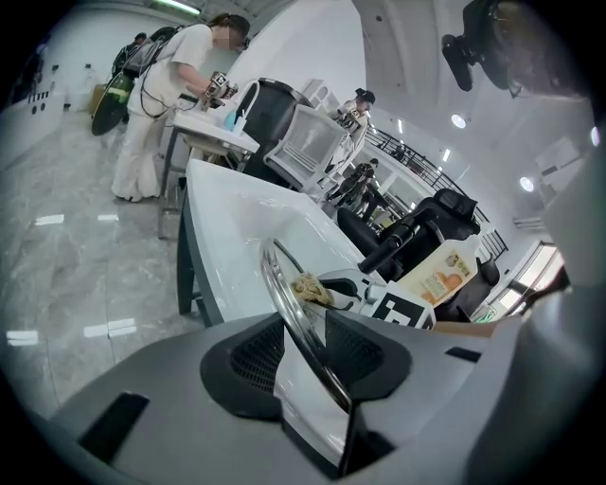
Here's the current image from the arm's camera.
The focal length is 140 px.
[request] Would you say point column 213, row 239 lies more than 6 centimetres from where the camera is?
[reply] Yep
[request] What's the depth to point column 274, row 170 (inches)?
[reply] 41.4 inches
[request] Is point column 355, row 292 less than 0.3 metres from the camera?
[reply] Yep
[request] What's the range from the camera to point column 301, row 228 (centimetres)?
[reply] 39.3 centimetres
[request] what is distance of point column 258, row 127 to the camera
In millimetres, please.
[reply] 1025 millimetres
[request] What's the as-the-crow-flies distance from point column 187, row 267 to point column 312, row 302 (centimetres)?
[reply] 41.1 centimetres
